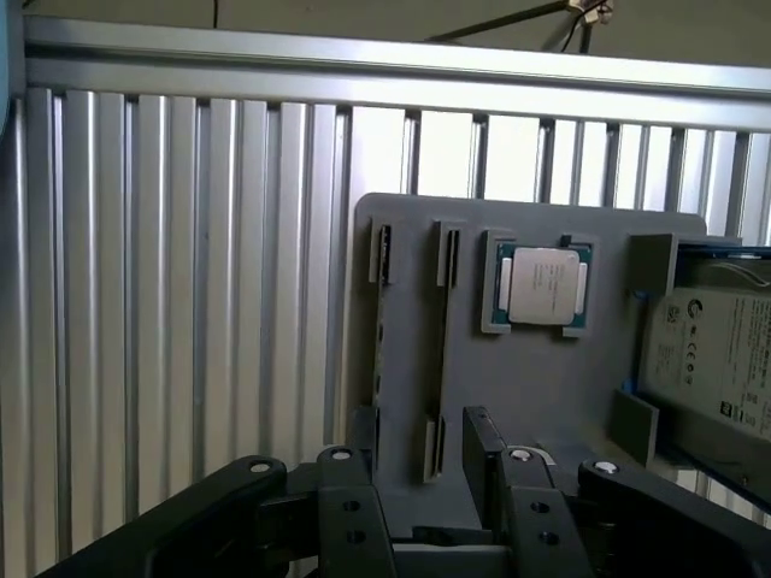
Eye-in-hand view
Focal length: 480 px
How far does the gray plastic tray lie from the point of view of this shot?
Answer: Approximately 279mm.
